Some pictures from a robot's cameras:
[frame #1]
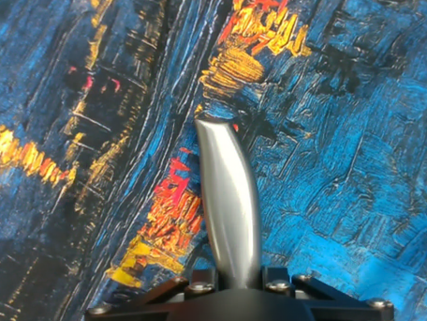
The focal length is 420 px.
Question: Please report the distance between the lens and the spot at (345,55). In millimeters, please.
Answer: ~254 mm.

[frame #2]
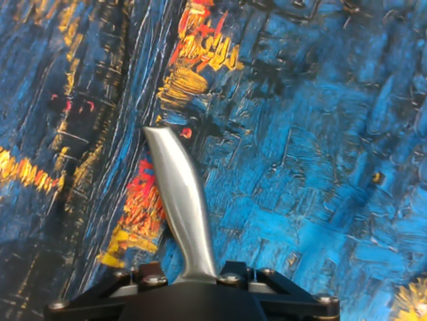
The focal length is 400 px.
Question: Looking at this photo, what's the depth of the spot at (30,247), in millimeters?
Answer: ~300 mm.

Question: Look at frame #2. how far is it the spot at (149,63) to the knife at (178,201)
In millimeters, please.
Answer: ~108 mm.

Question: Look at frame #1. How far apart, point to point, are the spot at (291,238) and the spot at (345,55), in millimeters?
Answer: ~118 mm.

